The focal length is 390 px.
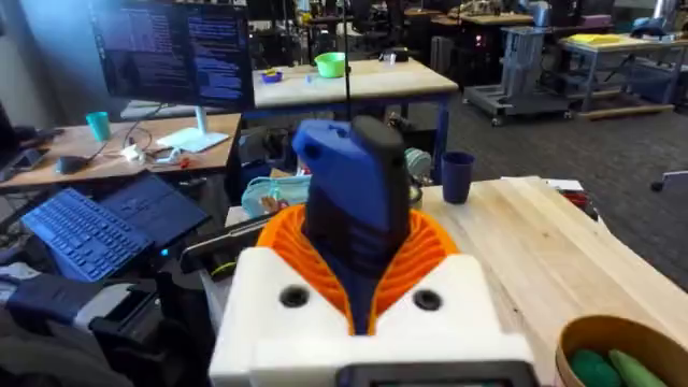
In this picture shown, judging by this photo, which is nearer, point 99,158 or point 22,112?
point 99,158

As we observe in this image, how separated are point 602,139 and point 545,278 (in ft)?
11.357

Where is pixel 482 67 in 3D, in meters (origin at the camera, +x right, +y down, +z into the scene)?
(1.669, -1.515, 4.921)

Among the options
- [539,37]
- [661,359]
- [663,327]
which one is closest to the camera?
[661,359]

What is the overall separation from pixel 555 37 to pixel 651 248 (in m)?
2.953

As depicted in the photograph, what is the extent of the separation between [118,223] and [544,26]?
4.628 meters

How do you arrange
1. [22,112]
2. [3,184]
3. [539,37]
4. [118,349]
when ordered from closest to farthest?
[118,349]
[3,184]
[22,112]
[539,37]

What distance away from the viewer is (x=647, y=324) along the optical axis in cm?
58.9

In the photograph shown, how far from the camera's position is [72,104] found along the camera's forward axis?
10.051ft

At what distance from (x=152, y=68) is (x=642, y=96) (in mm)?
4982

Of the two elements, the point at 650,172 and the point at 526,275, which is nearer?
the point at 526,275

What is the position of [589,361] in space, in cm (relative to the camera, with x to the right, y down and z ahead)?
(28.4, 20.5, 46.2)

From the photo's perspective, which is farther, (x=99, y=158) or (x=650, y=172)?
(x=650, y=172)

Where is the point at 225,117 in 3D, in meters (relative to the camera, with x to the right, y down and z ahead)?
(-0.605, -0.345, 1.927)

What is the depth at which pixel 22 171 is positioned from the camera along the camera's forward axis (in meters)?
1.494

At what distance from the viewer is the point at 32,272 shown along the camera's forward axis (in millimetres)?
435

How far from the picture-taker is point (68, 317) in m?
0.373

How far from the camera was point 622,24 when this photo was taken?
453.7cm

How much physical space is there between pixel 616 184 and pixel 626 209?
0.333 meters

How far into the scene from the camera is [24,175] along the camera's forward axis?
145.4cm

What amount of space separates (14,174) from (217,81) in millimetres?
840

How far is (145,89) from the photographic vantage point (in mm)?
1567

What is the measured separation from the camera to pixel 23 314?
0.394 meters
